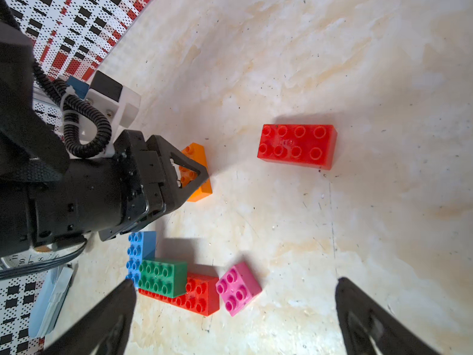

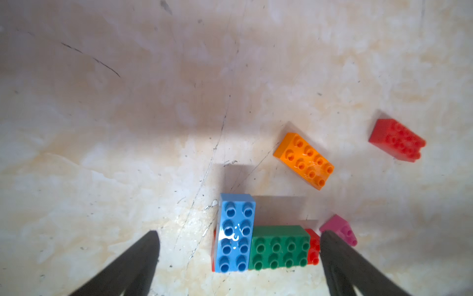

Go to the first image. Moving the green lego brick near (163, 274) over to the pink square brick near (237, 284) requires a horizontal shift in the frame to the right.
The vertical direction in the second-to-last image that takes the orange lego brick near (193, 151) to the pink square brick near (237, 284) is down.
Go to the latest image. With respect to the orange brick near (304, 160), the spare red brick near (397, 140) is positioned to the right in the frame.
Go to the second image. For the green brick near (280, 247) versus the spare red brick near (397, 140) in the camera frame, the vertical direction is down.
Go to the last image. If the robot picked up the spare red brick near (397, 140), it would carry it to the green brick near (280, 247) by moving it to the left in the frame.
